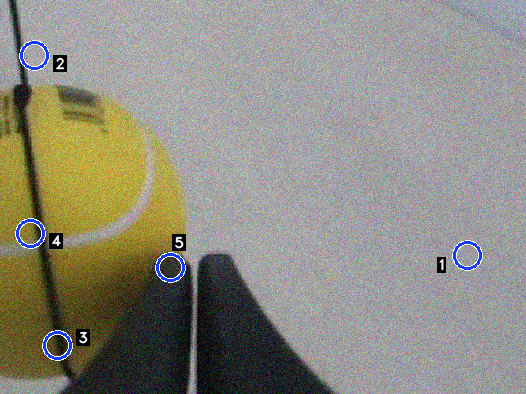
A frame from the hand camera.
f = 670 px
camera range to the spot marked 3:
11.2 cm
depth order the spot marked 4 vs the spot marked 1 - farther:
The spot marked 1
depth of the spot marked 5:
11.0 cm
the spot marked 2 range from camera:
48.8 cm
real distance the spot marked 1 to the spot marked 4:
27.9 cm
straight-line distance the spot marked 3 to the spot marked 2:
42.2 cm
